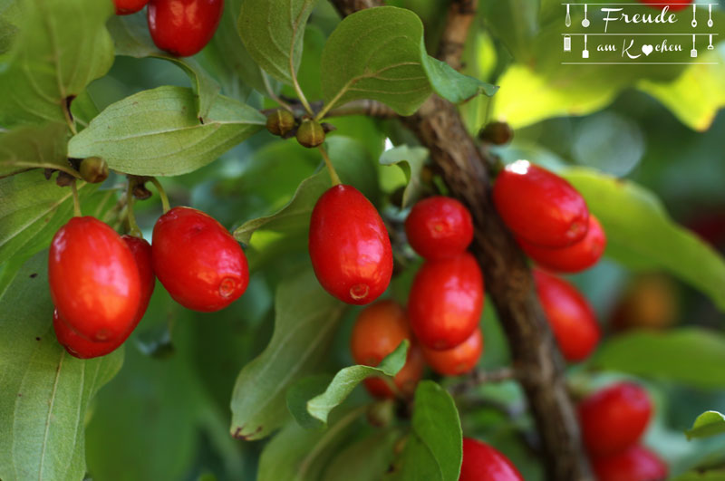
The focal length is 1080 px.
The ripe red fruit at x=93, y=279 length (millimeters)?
17
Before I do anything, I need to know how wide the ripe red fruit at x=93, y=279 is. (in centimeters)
1.2
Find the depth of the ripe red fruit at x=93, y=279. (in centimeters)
14.2
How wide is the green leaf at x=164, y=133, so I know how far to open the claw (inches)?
0.5
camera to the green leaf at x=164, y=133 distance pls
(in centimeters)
15.9
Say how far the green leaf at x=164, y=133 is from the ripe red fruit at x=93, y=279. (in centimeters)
2.8
